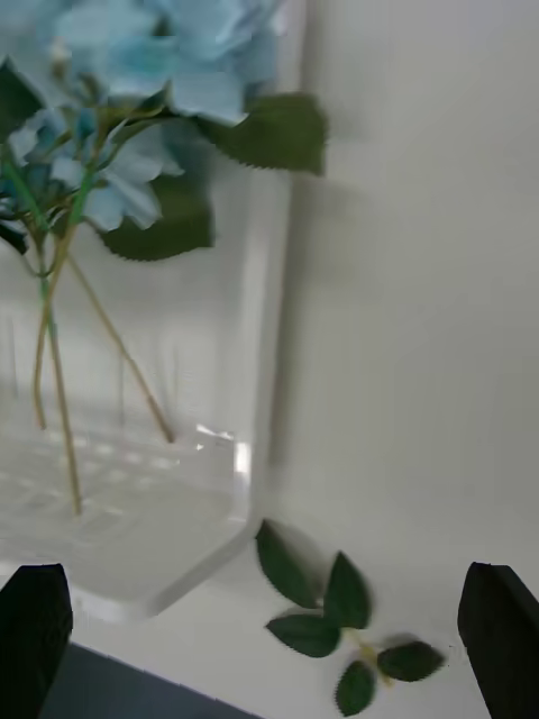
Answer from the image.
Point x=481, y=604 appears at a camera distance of 3.8 inches.
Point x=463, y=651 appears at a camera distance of 11.6 inches.
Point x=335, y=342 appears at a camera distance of 11.1 inches.
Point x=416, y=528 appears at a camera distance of 11.4 inches.
